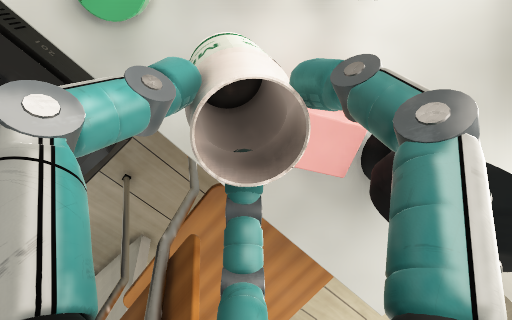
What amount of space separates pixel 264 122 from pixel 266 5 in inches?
5.61

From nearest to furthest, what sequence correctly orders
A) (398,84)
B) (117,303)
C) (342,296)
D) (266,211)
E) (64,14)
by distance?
(398,84) < (64,14) < (266,211) < (117,303) < (342,296)

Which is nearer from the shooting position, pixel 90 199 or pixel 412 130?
pixel 412 130

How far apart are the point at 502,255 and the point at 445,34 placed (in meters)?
0.203

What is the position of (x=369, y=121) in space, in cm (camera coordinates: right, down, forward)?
(3.2, -1.1, 9.1)

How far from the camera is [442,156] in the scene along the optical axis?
0.066 m

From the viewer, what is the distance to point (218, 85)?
10.2cm

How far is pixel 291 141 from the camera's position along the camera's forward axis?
129 millimetres

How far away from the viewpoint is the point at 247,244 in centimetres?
13.6

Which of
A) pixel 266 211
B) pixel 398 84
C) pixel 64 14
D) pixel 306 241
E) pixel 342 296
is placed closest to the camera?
pixel 398 84

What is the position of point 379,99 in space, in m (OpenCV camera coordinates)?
(0.034, -0.017, 0.087)

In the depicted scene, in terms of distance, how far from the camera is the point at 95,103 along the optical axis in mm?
80

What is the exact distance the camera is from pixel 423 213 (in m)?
0.060

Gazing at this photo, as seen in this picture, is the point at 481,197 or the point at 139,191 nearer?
the point at 481,197

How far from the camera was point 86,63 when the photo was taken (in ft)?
0.851

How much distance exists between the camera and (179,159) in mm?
1033

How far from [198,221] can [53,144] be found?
0.554m

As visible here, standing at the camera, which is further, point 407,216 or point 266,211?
point 266,211

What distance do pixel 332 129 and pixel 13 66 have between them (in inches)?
26.58

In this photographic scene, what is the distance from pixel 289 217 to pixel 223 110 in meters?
0.203

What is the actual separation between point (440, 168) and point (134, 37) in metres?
0.256

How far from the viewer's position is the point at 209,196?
1.911 ft

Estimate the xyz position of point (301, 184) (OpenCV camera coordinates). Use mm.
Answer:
(50, 27, 352)
